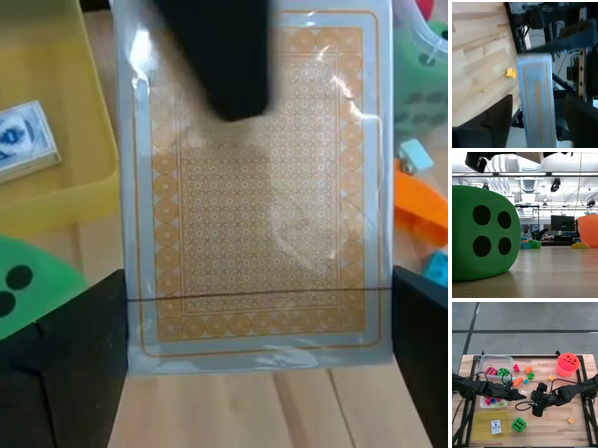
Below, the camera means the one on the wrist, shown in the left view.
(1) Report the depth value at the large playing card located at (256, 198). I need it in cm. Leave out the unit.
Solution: 9.2
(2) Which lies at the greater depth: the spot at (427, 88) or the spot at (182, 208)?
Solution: spot at (427, 88)
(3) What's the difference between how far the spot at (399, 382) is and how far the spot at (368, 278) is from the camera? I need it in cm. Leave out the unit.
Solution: 22.7
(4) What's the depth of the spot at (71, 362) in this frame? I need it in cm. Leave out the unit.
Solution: 6.8
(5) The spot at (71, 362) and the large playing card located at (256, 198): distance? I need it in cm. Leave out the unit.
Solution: 5.0
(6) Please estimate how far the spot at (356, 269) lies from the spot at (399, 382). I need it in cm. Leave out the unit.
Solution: 27.8
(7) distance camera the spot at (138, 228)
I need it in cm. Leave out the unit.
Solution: 9.1
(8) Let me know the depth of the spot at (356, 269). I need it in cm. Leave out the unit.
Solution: 9.5
